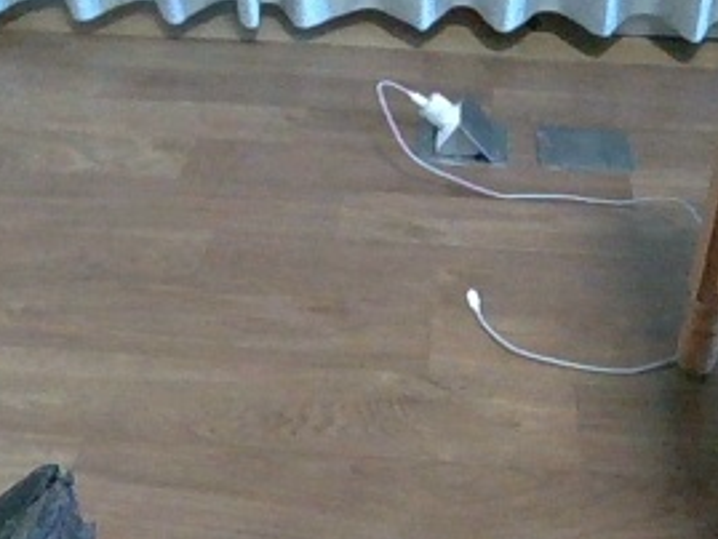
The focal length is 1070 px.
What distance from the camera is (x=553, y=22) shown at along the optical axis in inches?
70.13

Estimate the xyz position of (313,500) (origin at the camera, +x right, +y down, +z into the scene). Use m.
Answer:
(-0.036, 0.187, 0.862)

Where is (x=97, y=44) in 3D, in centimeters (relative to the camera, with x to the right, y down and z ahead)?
(-40.2, -34.7, 167.1)

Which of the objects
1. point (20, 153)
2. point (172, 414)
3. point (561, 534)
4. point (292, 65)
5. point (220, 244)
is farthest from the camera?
point (292, 65)

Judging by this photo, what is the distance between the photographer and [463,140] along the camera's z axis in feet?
4.637

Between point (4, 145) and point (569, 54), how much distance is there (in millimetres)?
861

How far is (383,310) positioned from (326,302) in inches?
2.32

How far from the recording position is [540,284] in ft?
3.708

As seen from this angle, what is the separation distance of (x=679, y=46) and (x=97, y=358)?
1.143 meters

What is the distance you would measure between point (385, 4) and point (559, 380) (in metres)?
0.898

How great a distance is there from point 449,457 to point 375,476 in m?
0.068

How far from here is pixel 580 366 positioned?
101.0 centimetres

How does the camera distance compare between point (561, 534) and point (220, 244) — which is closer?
point (561, 534)

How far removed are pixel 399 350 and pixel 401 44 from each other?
0.807 meters

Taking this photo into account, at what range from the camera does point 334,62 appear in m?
1.636

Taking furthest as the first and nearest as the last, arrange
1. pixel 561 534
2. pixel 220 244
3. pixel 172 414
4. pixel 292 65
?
1. pixel 292 65
2. pixel 220 244
3. pixel 172 414
4. pixel 561 534

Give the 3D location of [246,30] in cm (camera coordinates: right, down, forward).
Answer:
(-17.8, -38.1, 172.7)

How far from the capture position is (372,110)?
58.67 inches

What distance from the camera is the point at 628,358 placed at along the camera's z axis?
102.3 cm

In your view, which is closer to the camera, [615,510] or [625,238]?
[615,510]

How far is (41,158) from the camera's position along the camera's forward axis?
135.0 cm

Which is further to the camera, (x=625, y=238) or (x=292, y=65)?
(x=292, y=65)

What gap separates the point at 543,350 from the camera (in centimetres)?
103.0
